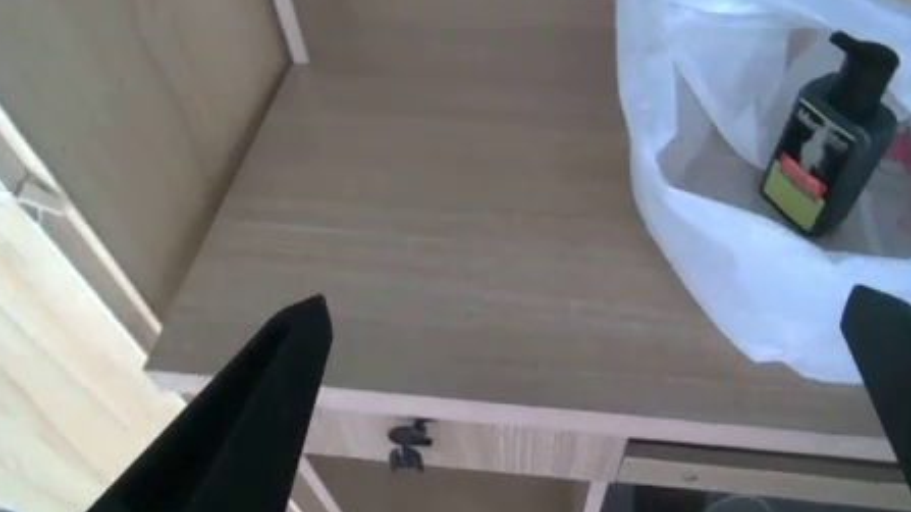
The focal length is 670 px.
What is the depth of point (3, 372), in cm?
54.5
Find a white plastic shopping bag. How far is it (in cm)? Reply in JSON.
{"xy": [722, 37], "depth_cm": 45.8}
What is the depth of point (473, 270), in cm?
46.4
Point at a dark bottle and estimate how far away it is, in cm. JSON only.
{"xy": [836, 137], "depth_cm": 42.2}
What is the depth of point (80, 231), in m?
0.399
